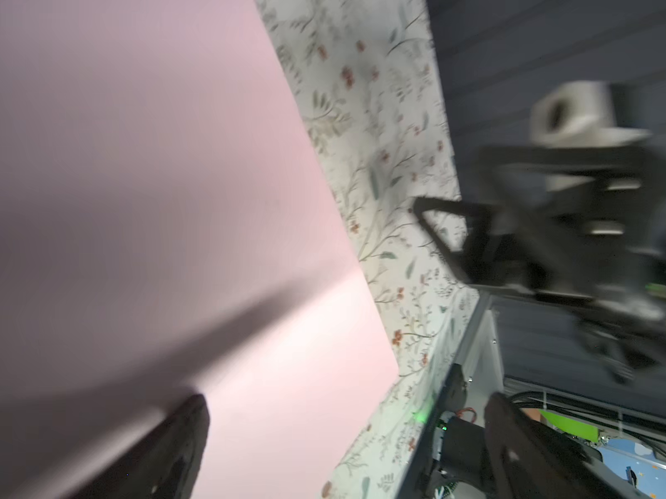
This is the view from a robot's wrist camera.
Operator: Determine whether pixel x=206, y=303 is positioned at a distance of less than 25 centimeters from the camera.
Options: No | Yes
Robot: Yes
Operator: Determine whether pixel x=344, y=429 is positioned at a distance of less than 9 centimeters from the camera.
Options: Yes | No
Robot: No
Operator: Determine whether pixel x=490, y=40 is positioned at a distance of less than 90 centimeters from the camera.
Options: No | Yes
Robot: Yes
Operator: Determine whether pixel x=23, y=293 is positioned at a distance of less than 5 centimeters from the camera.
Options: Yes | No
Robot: No
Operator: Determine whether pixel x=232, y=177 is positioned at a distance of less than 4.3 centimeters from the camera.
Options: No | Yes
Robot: No
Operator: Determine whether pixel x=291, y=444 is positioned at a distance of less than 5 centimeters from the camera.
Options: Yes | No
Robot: No
